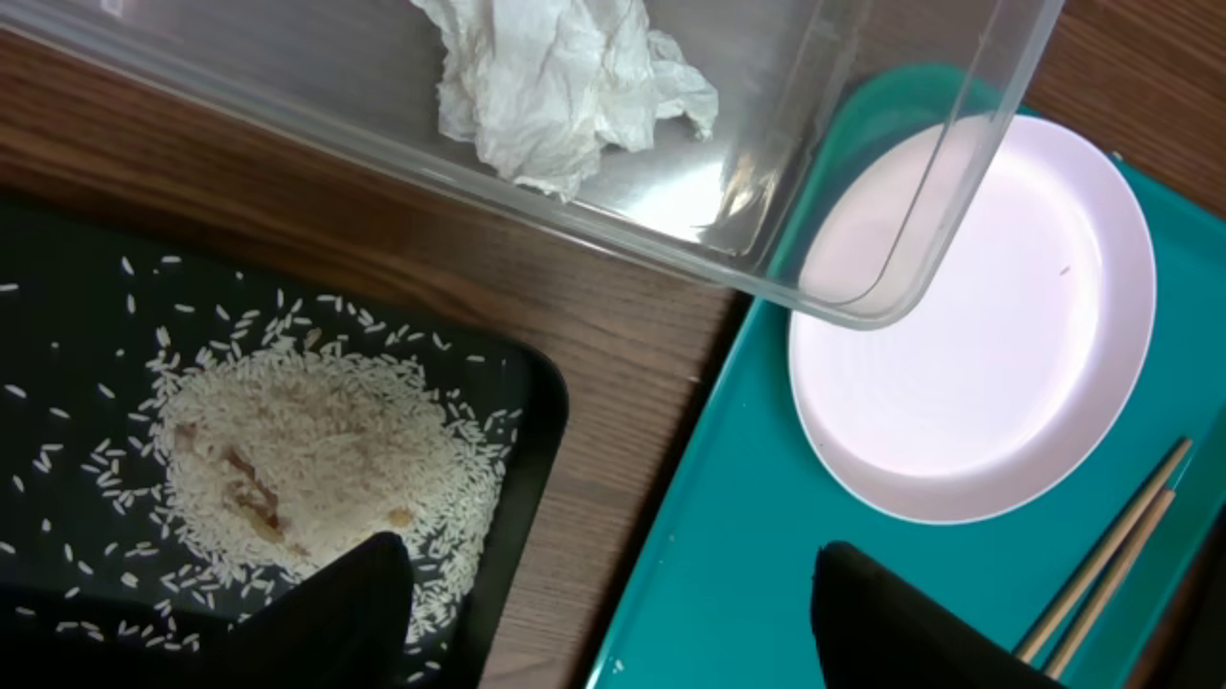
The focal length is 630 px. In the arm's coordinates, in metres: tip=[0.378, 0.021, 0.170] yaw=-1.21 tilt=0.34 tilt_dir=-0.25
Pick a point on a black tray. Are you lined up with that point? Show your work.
Black tray: at (66, 316)
Spot straight below the gripper: (531, 354)
Offset right in the picture ≈ -0.169 m
Offset up in the picture ≈ 0.019 m
Picture right, in the arm's axes = (cos(yaw), sin(yaw)) = (cos(-1.21), sin(-1.21)) = (0.353, -0.936)
Picture up, in the arm's axes = (-sin(yaw), cos(yaw)) = (0.936, 0.353)
Move = offset right × picture right + offset up × picture up = -0.169 × (0.353, -0.936) + 0.019 × (0.936, 0.353) = (-0.042, 0.165) m
Target = tip + move = (0.378, 0.021) + (-0.042, 0.165) = (0.336, 0.186) m
Length of the move = √((-0.042)² + 0.165²) = 0.170 m
Lined up (within 0.02 m)? 0.170 ≥ 0.02, so no
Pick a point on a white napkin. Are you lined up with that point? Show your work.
White napkin: at (564, 79)
Spot straight below the gripper: (531, 354)
Offset right in the picture ≈ 0.009 m
Offset up in the picture ≈ 0.100 m
Picture right, in the arm's axes = (cos(yaw), sin(yaw)) = (cos(-1.21), sin(-1.21)) = (0.353, -0.936)
Picture up, in the arm's axes = (-sin(yaw), cos(yaw)) = (0.936, 0.353)
Move = offset right × picture right + offset up × picture up = 0.009 × (0.353, -0.936) + 0.100 × (0.936, 0.353) = (0.097, 0.027) m
Target = tip + move = (0.378, 0.021) + (0.097, 0.027) = (0.475, 0.048) m
Length of the move = √(0.097² + 0.027²) = 0.101 m
Lined up (within 0.02 m)? 0.101 ≥ 0.02, so no
